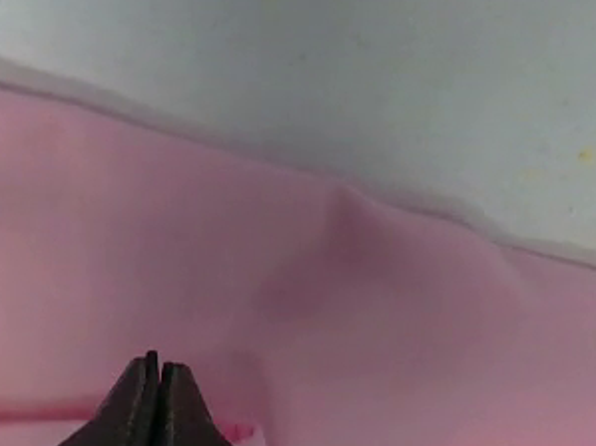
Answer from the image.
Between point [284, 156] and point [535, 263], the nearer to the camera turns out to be point [284, 156].
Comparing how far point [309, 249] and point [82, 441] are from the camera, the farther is point [309, 249].
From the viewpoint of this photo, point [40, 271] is 16.6 centimetres away.
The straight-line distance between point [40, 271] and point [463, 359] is 11.2 centimetres.
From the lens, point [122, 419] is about 10.6 centimetres away.
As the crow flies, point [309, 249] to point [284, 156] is 2.5 centimetres.
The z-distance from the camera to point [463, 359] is 21.0 centimetres.
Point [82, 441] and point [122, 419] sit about 1.0 centimetres from each other.
